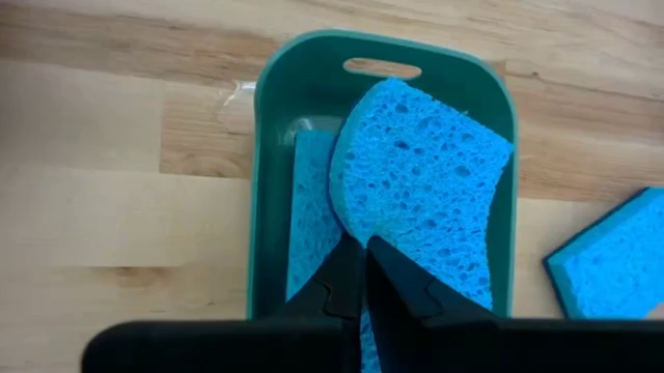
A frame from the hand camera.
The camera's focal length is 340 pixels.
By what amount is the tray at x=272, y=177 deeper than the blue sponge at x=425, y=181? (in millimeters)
62
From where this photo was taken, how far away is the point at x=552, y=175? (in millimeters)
217
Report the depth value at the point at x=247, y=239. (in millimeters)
168
